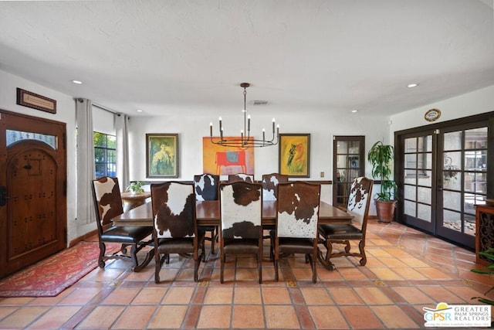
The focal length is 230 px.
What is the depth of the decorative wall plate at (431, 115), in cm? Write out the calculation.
Opposite edges: (423, 115), (441, 115)
Physical span ≈ 29.8 cm
Apparent span = 441 − 423 = 18 px
Distance from the camera = focal length × physical span ÷ apparent span = 230 × 29.8 ÷ 18 = 380.8 cm
